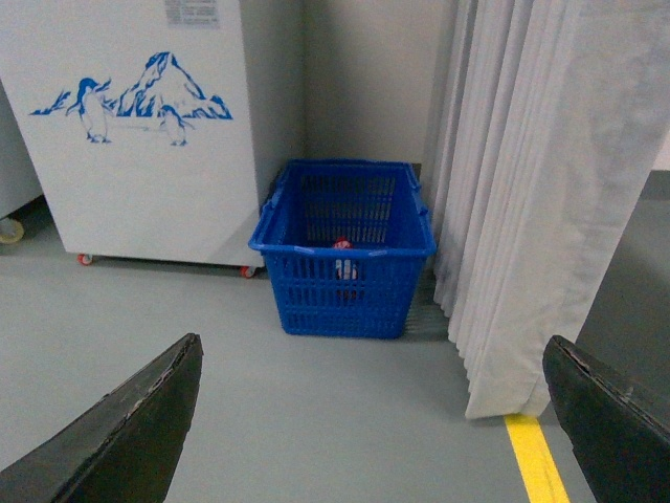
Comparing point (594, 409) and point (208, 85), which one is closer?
point (594, 409)

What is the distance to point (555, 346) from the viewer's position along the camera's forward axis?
0.10 metres

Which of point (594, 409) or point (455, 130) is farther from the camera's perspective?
point (455, 130)

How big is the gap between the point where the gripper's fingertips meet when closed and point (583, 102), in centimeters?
44.8

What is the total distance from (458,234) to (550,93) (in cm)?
37.0

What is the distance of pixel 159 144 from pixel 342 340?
1.766ft

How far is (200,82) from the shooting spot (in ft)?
2.49

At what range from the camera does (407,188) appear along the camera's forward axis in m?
0.95

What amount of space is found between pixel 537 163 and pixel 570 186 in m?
0.04

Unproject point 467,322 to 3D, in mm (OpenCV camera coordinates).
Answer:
(229, 115, 723)

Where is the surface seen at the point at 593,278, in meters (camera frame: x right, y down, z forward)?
(0.329, 0.028, 0.529)

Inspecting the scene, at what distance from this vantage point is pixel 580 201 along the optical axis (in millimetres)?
482

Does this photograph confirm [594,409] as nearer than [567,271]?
Yes

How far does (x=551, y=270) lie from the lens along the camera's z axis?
0.53 metres

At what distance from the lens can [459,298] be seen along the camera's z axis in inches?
30.07

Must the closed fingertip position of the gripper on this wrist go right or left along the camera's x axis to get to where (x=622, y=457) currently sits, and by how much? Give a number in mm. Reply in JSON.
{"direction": "right", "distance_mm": 45}

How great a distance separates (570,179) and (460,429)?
0.44 metres

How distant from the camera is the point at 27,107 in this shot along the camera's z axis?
82.0 centimetres

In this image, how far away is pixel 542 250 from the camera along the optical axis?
0.52 metres

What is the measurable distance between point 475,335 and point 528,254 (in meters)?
0.20

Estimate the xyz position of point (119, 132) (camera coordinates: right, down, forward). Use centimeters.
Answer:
(-42.9, -24.6, 82.4)

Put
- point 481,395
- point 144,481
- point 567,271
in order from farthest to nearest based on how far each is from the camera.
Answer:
point 481,395 → point 567,271 → point 144,481

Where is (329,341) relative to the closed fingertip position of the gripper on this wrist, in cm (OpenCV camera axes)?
(-2.1, 15.0, 74.8)

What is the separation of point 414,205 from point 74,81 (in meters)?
0.70

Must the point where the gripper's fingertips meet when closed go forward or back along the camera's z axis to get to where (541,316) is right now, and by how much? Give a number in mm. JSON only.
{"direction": "forward", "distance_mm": 470}

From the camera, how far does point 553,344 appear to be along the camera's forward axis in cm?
9.7

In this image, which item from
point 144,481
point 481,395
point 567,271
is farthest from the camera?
point 481,395
